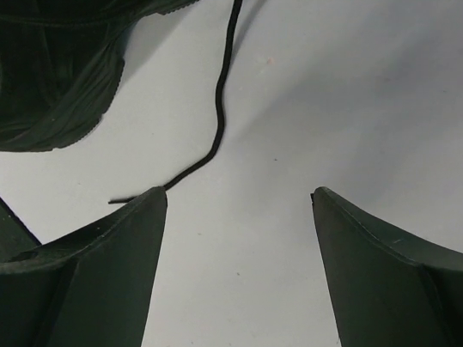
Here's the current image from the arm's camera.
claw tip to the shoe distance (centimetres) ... 10.2
